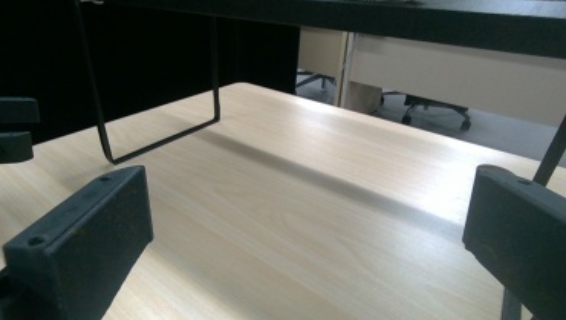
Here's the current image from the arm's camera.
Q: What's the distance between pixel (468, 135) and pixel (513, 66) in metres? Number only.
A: 0.86
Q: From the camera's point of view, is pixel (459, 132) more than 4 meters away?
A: Nope
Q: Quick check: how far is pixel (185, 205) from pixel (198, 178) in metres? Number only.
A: 0.06
